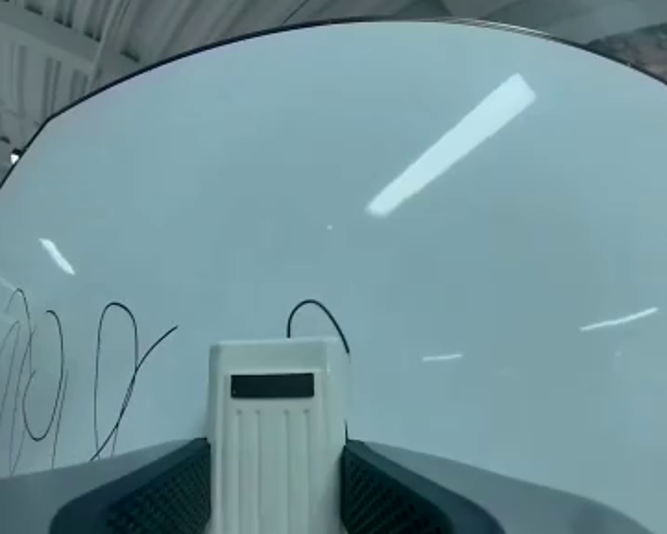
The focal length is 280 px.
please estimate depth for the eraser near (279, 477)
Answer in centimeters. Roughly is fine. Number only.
8
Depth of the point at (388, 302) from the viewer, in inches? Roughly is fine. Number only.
5
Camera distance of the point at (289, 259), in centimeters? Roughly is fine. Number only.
15
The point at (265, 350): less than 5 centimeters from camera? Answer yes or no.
No
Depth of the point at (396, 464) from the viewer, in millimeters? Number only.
68
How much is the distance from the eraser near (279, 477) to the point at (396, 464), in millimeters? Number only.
40
